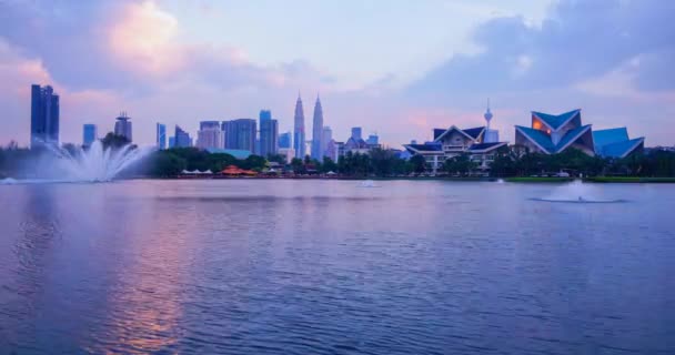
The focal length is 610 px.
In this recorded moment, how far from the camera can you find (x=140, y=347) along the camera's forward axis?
7.34 metres

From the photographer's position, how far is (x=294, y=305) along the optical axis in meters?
9.33

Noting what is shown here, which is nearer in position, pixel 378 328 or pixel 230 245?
pixel 378 328

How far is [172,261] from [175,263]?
1.12 feet

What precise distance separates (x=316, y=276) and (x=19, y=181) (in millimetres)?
70254

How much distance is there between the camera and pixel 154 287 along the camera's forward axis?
1055 centimetres

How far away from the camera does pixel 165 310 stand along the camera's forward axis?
29.7 ft

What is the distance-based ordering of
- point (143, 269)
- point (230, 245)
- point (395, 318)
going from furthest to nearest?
point (230, 245)
point (143, 269)
point (395, 318)

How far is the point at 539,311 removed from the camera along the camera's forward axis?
29.8 feet

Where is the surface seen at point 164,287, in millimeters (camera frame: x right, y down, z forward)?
(-2963, 1896, 10555)

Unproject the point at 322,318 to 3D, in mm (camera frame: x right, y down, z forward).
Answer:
(-209, 1978, 8594)

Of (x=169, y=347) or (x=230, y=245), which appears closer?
(x=169, y=347)

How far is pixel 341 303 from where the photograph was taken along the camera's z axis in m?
9.48

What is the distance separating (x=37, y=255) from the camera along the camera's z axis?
1402 cm

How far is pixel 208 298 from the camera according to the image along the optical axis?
9727mm

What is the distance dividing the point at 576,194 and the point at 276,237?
95.2ft

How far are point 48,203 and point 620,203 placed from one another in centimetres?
3130

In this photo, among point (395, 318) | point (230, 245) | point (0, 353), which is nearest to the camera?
point (0, 353)

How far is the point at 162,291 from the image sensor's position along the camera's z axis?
1030 cm

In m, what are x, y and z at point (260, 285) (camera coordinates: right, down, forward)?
(-1.34, 1.89, 10.71)

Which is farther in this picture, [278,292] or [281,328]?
[278,292]

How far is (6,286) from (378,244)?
28.5ft

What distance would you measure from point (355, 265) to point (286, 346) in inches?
214
